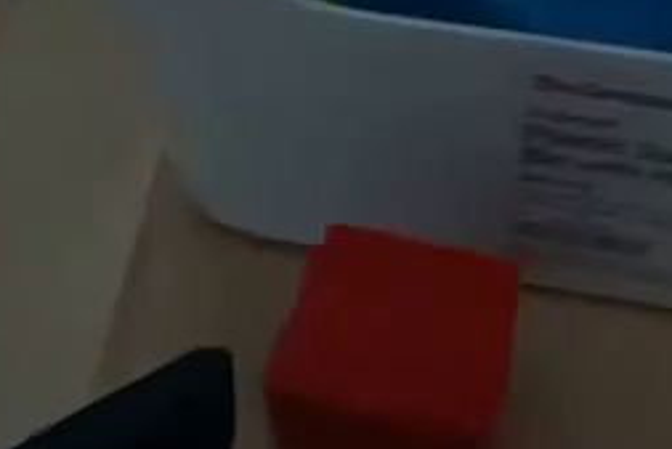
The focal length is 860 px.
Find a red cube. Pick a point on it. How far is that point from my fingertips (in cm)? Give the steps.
Where the fingertips would meet: at (482, 384), depth ≈ 10.9 cm
Red cube: at (391, 367), depth ≈ 11.3 cm
Forward = object depth − fingertip depth = 11.3 − 10.9 = 0.4 cm
Right of the fingertips ≈ -1.2 cm
Down from the fingertips ≈ -0.1 cm
Straight-line distance = √(forward² + right² + down²) = √(0.4² + (-1.2)² + (-0.1)²) = 1.3 cm
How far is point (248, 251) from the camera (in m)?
0.162
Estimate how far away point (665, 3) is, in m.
0.134
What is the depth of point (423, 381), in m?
0.111
